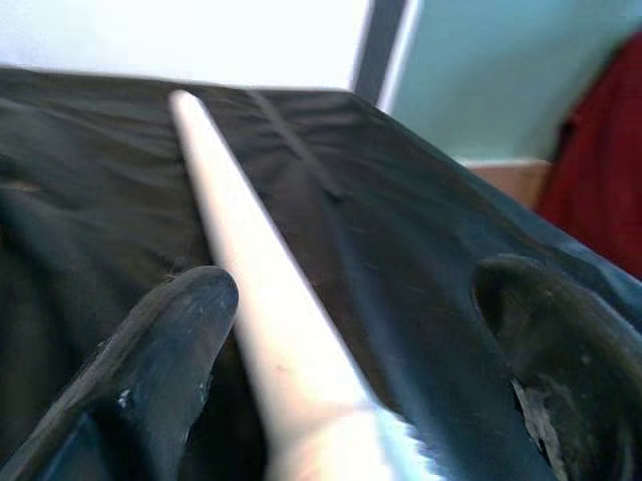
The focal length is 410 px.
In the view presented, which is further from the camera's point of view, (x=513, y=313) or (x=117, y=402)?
(x=513, y=313)

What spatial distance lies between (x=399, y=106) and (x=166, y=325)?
590 millimetres

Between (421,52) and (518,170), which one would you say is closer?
(421,52)

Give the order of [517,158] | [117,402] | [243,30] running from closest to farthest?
1. [117,402]
2. [243,30]
3. [517,158]

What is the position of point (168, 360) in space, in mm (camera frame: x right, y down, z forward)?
(-25, 20, 65)

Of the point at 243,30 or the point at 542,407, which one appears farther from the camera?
the point at 243,30

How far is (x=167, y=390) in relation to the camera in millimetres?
65

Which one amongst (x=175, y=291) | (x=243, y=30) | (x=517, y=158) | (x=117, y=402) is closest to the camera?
(x=117, y=402)

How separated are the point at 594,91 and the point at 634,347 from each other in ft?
3.316

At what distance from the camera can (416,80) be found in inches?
23.36

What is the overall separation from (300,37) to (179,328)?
0.455 m

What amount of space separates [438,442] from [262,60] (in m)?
0.415

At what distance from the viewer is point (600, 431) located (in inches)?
2.40

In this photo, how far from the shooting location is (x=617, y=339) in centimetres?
6.4

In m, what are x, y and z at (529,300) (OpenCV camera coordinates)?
(0.041, 0.013, 0.079)

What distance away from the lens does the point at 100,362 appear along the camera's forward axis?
0.062m

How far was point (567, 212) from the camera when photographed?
0.874 metres

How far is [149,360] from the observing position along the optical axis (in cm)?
6.2

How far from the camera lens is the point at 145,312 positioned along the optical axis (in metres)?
0.071

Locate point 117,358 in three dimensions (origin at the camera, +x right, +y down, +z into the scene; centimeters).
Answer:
(-3.1, 1.8, 6.1)

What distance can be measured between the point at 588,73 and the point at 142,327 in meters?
1.033

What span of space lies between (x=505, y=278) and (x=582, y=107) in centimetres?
97.6

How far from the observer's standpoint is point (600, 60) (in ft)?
2.763
